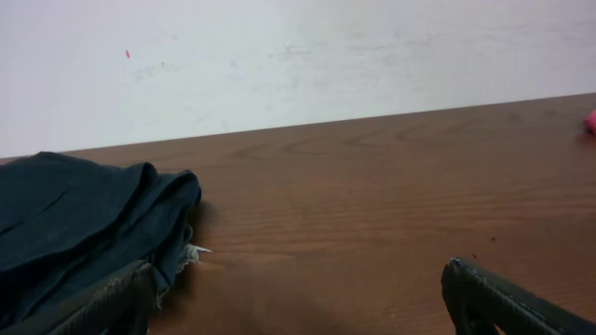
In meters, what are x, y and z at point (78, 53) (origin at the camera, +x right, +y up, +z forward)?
(-0.369, 0.191, 0.498)

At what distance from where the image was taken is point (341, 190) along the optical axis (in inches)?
16.46

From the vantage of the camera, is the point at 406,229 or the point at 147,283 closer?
the point at 147,283

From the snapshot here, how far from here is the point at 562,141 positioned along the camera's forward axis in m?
0.492

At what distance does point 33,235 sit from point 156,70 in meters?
0.361

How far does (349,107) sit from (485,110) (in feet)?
0.947

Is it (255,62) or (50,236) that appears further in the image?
(255,62)

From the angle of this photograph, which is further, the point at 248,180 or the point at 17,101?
the point at 17,101

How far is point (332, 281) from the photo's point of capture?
0.958 feet

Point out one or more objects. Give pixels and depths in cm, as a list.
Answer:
- pale wall (298, 56): 54.5 cm

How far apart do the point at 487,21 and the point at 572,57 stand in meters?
0.226

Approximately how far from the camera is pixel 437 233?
0.338m

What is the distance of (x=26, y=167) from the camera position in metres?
0.330

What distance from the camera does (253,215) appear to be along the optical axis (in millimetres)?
385

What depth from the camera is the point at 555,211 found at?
35.5 centimetres

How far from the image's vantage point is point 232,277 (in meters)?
0.304

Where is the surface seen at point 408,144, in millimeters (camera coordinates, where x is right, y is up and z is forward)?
(185, 40, 517)

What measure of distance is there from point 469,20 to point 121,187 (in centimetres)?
62.6
